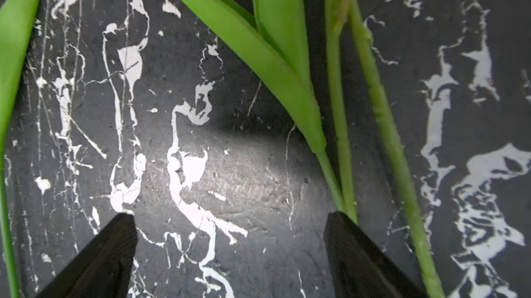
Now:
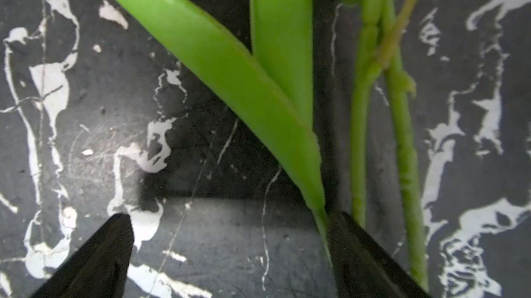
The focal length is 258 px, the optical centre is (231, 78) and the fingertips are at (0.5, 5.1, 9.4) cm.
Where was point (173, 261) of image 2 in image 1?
[216, 200]
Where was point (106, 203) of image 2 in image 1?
[166, 151]
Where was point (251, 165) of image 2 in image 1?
[274, 116]
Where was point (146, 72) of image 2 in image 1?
[194, 47]
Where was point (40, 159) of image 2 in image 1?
[122, 116]
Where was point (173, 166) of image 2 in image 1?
[214, 119]
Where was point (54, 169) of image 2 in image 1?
[131, 124]
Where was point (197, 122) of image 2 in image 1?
[231, 83]
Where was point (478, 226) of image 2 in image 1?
[487, 172]
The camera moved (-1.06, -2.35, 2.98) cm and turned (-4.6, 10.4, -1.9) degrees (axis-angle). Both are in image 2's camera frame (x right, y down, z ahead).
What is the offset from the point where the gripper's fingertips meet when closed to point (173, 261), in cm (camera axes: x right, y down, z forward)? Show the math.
In image 1: (216, 200)
Lens distortion: small
Without the rotation = (216, 200) rotated by (4.6, -10.4, 1.9) degrees = (166, 177)
Parallax in y = 177 - 261 = -84 px
Pixels from centre = 177 - 78 = 99 px
Depth = (focal length * move down - pixels from centre * move ahead) / parallax = (258 * (-2.35) - 99 * 2.98) / (-84) = (-606.3 - 295.02) / (-84) = -901.32 / (-84) = 10.7 cm
Right of the camera ≈ -2.4 cm
Down from the camera ≈ 7.1 cm
Offset = (right, down, depth) - fingertips = (-2.4, 7.1, 10.7) - (0.5, 5.1, 9.4) = (-2.9, 2.0, 1.3) cm
Is that point where the fingertips would close? no
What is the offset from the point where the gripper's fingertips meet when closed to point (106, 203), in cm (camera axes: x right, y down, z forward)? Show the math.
In image 1: (166, 151)
Lens distortion: small
Without the rotation = (166, 151) rotated by (4.6, -10.4, 1.9) degrees = (113, 130)
Parallax in y = 130 - 203 = -73 px
Pixels from centre = 130 - 78 = 52 px
Depth = (focal length * move down - pixels from centre * move ahead) / parallax = (258 * (-2.35) - 52 * 2.98) / (-73) = (-606.3 - 154.96) / (-73) = -761.26 / (-73) = 10.4 cm
Right of the camera ≈ -5.0 cm
Down from the camera ≈ 4.7 cm
Offset = (right, down, depth) - fingertips = (-5.0, 4.7, 10.4) - (0.5, 5.1, 9.4) = (-5.5, -0.4, 1.0) cm
Is that point where the fingertips would close? no
